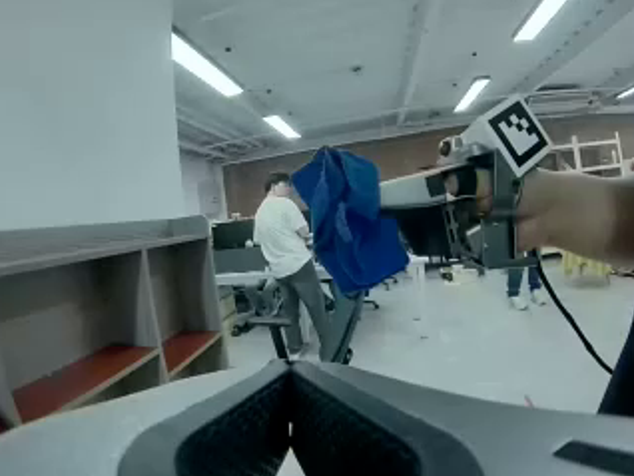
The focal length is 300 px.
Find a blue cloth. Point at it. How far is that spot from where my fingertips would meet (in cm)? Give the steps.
Where the fingertips would meet: pixel (305, 351), depth ≈ 11.0 cm
Blue cloth: pixel (357, 241), depth ≈ 25.5 cm
Forward = object depth - fingertip depth = 25.5 - 11.0 = 14.5 cm
Right of the fingertips ≈ 5.5 cm
Down from the fingertips ≈ -2.9 cm
Total distance = √(forward² + right² + down²) = √(14.5² + 5.5² + (-2.9)²) = 15.8 cm
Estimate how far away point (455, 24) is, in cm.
248.1
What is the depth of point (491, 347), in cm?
213.7
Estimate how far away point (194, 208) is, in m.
4.286
